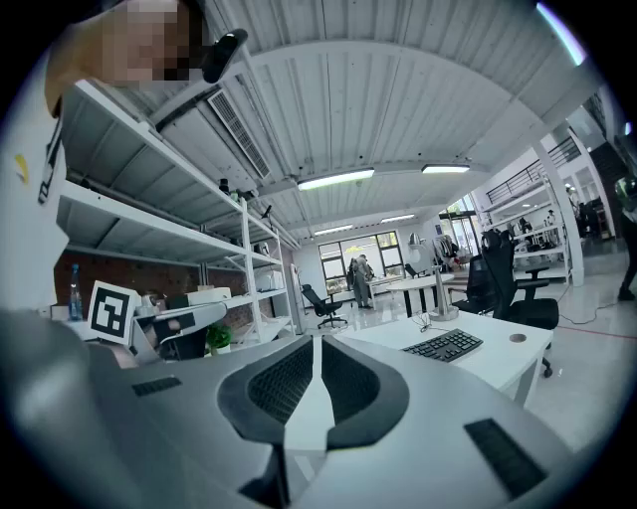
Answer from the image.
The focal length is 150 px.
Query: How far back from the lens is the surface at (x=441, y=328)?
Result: About 0.50 m
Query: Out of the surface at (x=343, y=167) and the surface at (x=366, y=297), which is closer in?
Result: The surface at (x=343, y=167)
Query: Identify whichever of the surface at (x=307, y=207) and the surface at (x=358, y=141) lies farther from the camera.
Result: The surface at (x=307, y=207)
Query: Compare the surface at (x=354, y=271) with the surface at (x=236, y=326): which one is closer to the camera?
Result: The surface at (x=236, y=326)
